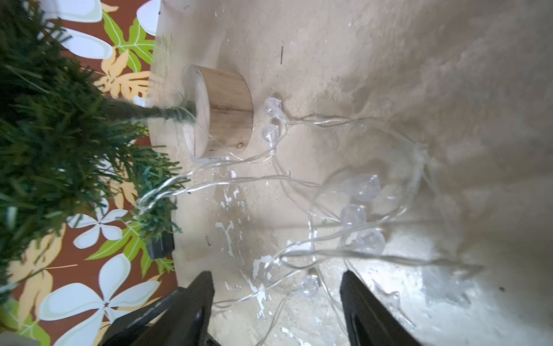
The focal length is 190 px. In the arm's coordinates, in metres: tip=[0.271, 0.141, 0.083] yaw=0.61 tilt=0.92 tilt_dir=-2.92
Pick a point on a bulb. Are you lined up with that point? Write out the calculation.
Bulb: at (352, 214)
Going straight down, the gripper lands at: (355, 236)
Offset right in the picture: about -0.003 m
Offset up in the picture: about 0.015 m
Picture right, in the arm's axes = (cos(yaw), sin(yaw)) = (cos(0.61), sin(0.61)) = (0.820, 0.573)
Picture up, in the arm's axes = (-sin(yaw), cos(yaw)) = (-0.573, 0.820)
Move = offset right * picture right + offset up * picture up = -0.003 * (0.820, 0.573) + 0.015 * (-0.573, 0.820) = (-0.011, 0.011) m
Goal = tip + move = (0.271, 0.141) + (-0.011, 0.011) = (0.260, 0.152) m
Distance to move = sqrt((-0.011)^2 + 0.011^2) = 0.016 m
Lined up (within 0.02 m)? 0.016 < 0.02, so yes
